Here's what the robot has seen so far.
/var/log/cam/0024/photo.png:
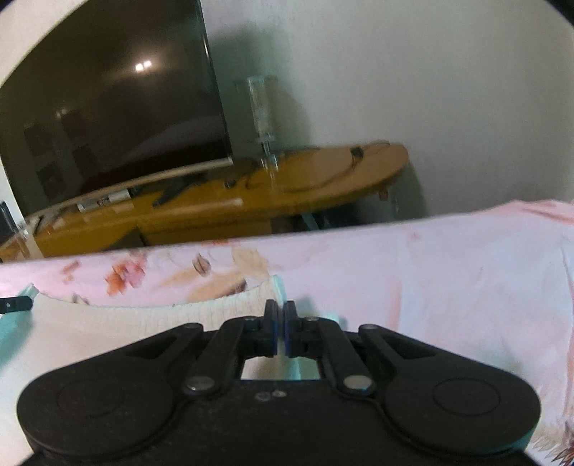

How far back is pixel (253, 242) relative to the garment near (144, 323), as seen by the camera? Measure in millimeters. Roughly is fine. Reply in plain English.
Pixel (253, 242) is farther by 109mm.
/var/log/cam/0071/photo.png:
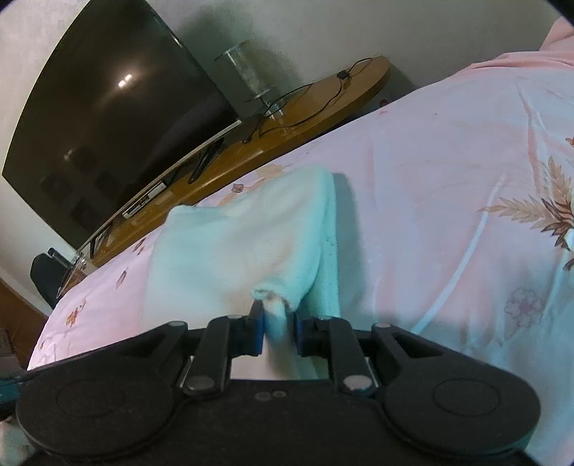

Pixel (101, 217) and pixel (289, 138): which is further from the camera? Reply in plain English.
That's pixel (101, 217).
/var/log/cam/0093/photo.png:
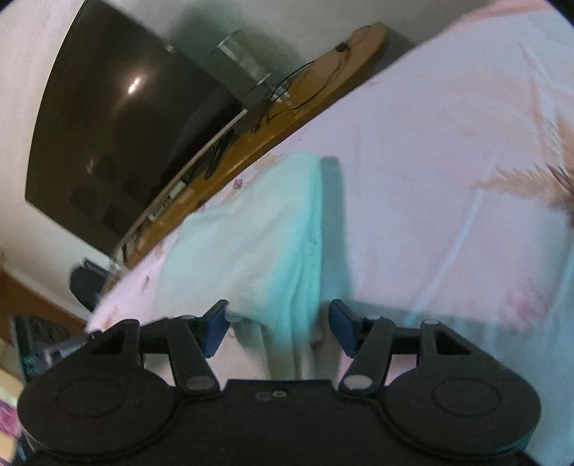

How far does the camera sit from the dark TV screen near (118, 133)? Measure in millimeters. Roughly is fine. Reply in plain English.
I'd say 764mm.
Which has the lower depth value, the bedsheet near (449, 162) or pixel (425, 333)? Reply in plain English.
Closer: pixel (425, 333)
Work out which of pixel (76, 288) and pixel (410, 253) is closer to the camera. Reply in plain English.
That's pixel (410, 253).
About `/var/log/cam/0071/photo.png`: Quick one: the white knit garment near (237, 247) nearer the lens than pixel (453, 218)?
No.
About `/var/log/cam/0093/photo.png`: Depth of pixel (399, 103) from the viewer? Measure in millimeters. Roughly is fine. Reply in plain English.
208mm.
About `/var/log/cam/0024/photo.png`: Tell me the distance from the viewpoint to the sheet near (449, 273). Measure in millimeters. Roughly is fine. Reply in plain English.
Looks like 193mm.
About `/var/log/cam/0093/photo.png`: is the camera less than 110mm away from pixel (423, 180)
No.
